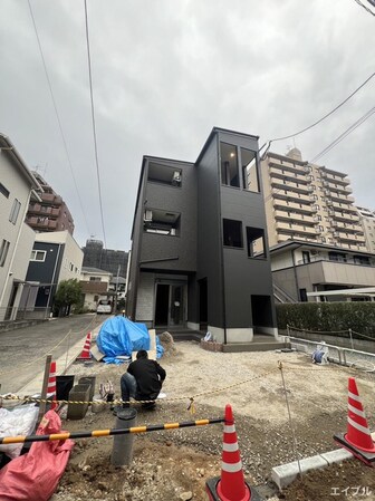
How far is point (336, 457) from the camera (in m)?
2.42
